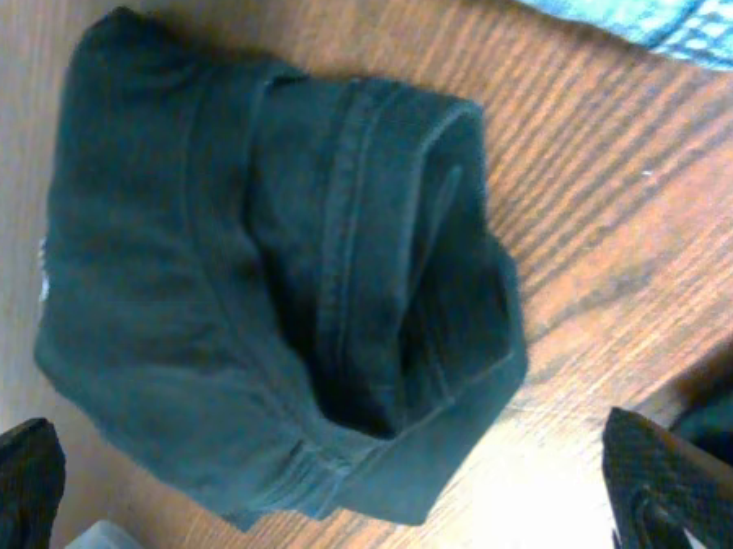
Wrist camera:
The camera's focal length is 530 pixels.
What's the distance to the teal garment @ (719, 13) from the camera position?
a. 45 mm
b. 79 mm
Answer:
b
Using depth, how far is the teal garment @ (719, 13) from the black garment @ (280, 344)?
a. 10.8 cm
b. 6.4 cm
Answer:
a
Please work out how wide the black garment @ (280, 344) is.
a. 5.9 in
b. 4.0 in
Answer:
a
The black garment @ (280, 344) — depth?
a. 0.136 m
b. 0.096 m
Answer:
a
